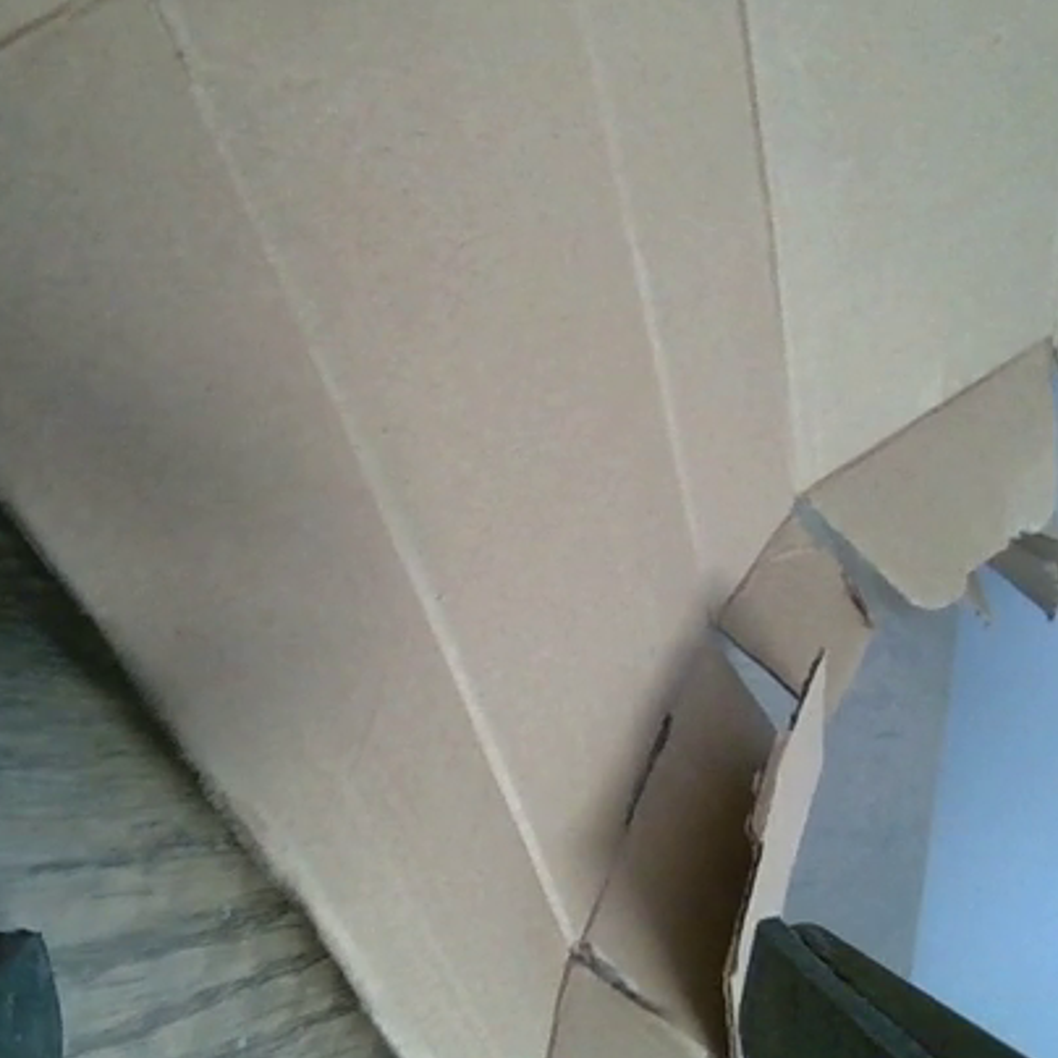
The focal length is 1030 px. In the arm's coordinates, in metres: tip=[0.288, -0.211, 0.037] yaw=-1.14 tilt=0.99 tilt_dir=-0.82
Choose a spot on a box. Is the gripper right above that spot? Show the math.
Box: at (409, 336)
Where the gripper would land: (165, 903)
Gap right in the picture ≈ 0.044 m
Gap up in the picture ≈ 0.063 m
Picture right, in the arm's axes = (cos(yaw), sin(yaw)) = (cos(-1.14), sin(-1.14)) = (0.418, -0.909)
Picture up, in the arm's axes = (-sin(yaw), cos(yaw)) = (0.909, 0.418)
Move = gap right × picture right + gap up × picture up = 0.044 × (0.418, -0.909) + 0.063 × (0.909, 0.418) = (0.076, -0.014) m
Goal = tip + move = (0.288, -0.211) + (0.076, -0.014) = (0.364, -0.225) m
Distance to move = √(0.076² + (-0.014)²) = 0.077 m
Lined up (within 0.02 m)? 0.077 ≥ 0.02, so no
